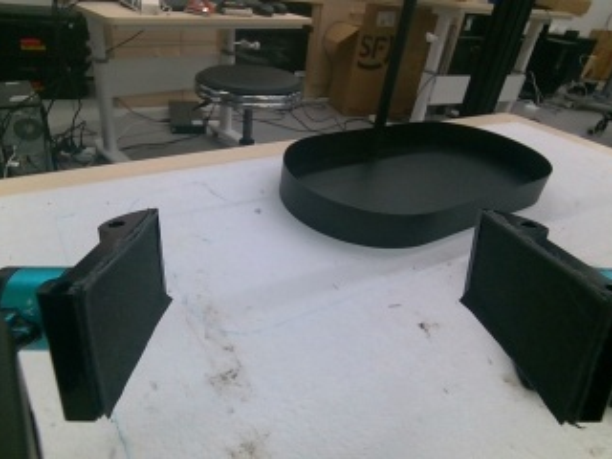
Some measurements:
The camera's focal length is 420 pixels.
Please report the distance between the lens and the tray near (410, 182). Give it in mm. 425
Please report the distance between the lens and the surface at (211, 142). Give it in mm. 2034
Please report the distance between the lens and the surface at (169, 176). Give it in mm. 369
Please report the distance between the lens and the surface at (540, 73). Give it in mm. 3776
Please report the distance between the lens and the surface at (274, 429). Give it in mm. 184
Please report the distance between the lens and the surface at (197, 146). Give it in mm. 1989
